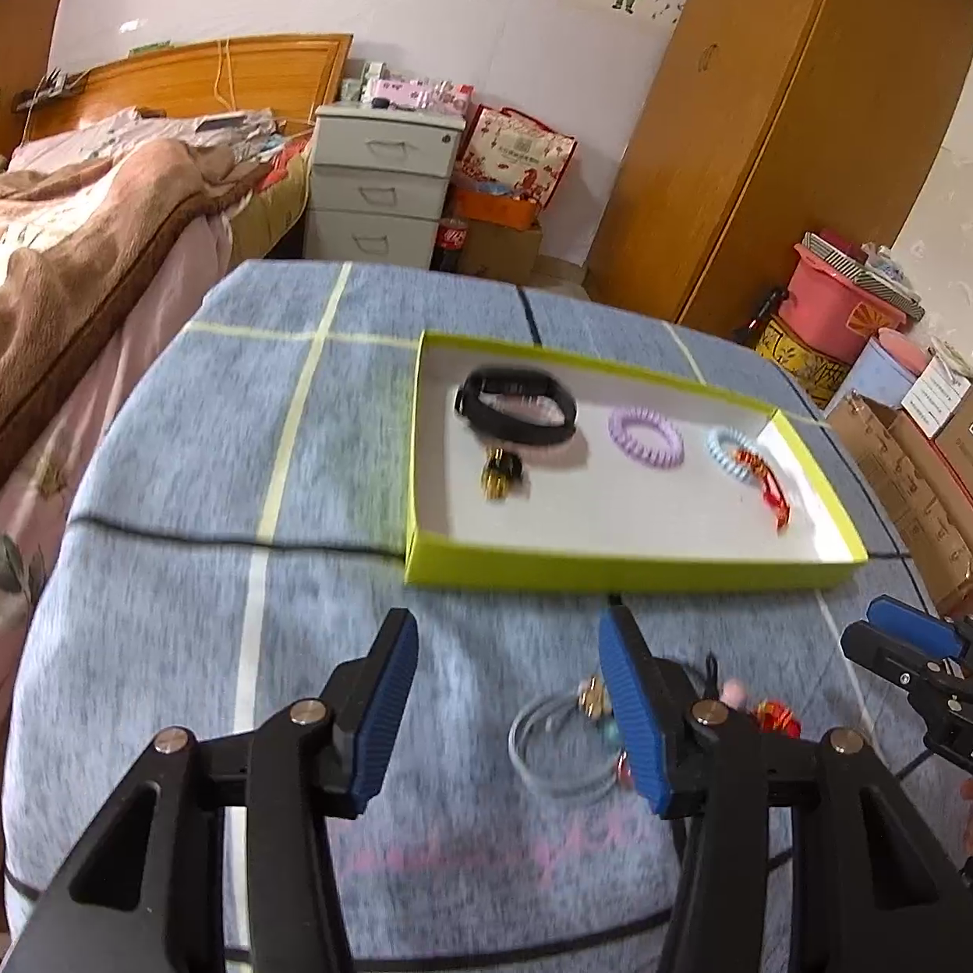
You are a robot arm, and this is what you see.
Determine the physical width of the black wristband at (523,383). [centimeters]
about 6.7cm
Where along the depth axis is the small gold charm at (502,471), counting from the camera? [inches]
about 9.1in
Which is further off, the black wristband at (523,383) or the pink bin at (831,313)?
the pink bin
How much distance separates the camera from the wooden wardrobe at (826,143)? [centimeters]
about 68.9cm
